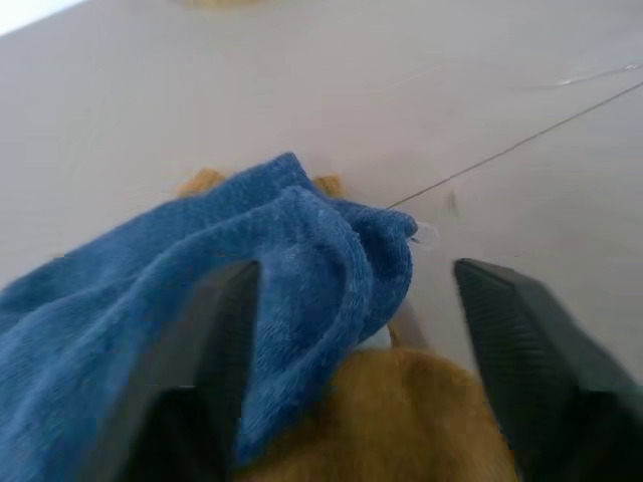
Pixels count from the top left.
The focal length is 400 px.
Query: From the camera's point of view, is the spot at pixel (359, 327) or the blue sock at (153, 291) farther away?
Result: The blue sock at (153, 291)
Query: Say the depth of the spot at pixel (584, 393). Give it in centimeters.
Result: 6 cm
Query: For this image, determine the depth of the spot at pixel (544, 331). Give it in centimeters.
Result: 7 cm
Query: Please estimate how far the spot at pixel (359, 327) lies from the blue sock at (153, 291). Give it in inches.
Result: 3 in
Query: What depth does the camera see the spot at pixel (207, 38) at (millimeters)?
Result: 309 mm
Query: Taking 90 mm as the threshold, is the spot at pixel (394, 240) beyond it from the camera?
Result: Yes
